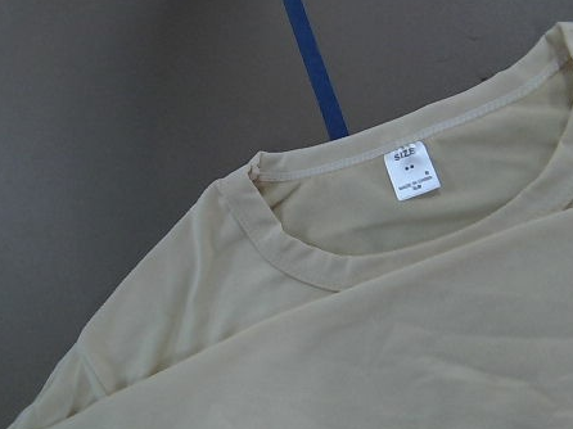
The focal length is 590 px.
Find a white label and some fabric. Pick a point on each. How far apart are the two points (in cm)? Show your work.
White label: at (411, 172), depth ≈ 28.8 cm
Fabric: at (320, 332), depth ≈ 28.8 cm
Offset in the image plane ≈ 8.9 cm
Depth offset = 28.8 - 28.8 = 0.0 cm
Straight-line distance = sqrt(offset in the image plane^2 + depth offset^2) = sqrt(8.9^2 + 0.0^2) = 8.9 cm
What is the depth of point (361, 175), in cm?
29.9
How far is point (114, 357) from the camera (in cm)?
32.7
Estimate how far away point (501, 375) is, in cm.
25.3
